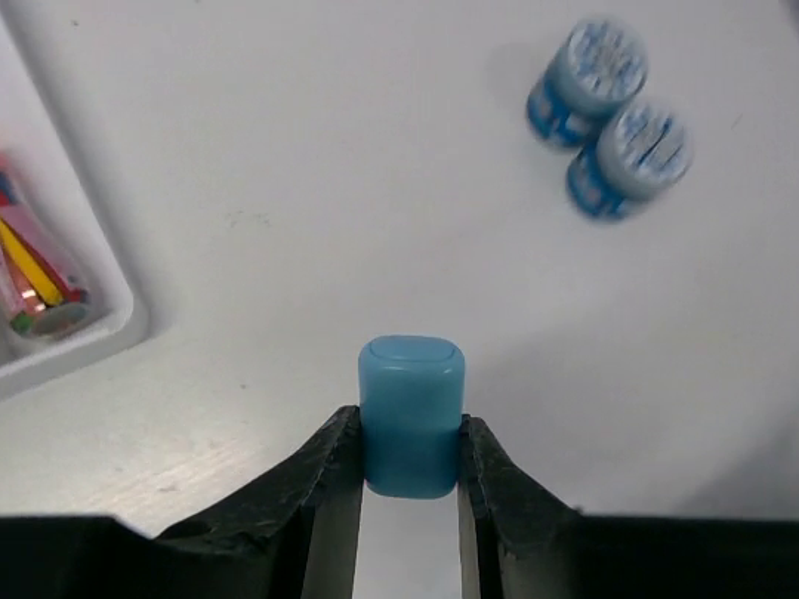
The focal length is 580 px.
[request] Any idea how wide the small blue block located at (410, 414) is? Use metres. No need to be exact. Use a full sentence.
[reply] Measured across, the small blue block located at (410, 414) comes to 0.02 m.
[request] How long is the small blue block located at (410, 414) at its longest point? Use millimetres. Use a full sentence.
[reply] The estimate for the length of the small blue block located at (410, 414) is 40 mm.
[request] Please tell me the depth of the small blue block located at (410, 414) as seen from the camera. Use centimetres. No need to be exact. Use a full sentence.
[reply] The range from the camera to the small blue block located at (410, 414) is 13 cm.
